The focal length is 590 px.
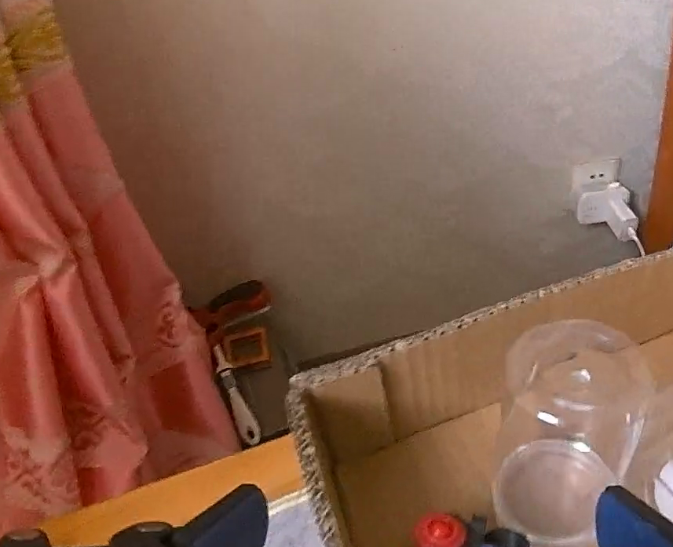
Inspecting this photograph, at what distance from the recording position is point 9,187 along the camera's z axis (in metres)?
0.39

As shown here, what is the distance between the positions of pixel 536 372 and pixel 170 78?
2.047ft

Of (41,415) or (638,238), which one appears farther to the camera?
(638,238)

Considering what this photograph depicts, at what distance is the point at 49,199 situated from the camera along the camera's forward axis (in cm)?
45.7

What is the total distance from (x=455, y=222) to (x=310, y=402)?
675 millimetres

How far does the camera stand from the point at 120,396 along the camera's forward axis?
50.8 cm

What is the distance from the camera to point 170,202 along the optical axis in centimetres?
77.0

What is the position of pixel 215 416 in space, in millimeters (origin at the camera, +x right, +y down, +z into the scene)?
(-144, 162, 661)

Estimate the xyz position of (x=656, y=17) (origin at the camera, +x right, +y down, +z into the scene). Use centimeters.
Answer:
(43.9, -39.2, 70.2)

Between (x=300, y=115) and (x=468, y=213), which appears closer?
(x=300, y=115)

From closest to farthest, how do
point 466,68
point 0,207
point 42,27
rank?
point 0,207
point 42,27
point 466,68

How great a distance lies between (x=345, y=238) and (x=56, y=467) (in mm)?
523

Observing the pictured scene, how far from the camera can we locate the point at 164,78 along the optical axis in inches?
26.38

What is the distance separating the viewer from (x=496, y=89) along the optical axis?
2.461 feet

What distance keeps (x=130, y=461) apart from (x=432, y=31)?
0.60 meters

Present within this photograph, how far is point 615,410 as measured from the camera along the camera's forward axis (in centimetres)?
16.2

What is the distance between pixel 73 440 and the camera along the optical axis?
49.3 cm

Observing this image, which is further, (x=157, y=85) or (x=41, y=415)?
(x=157, y=85)

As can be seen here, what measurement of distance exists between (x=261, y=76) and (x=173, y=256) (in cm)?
28.2

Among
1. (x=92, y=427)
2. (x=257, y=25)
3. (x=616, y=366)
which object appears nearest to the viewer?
(x=616, y=366)

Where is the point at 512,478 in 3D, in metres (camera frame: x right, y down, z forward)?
(0.072, 0.085, 0.224)

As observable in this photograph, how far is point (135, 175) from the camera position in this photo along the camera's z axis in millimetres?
735

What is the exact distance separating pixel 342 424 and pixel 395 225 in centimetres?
62.8
